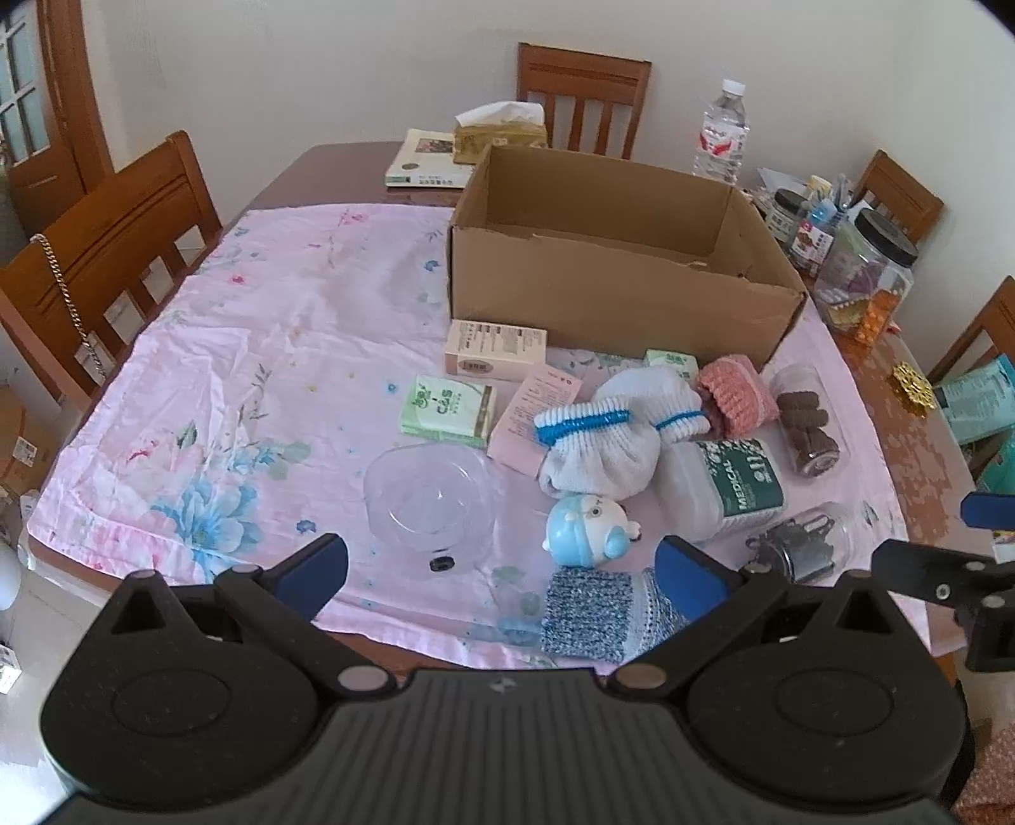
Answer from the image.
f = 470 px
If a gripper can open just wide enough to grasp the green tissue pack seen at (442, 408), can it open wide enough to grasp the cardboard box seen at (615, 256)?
No.
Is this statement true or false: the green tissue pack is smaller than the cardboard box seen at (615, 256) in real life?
True.
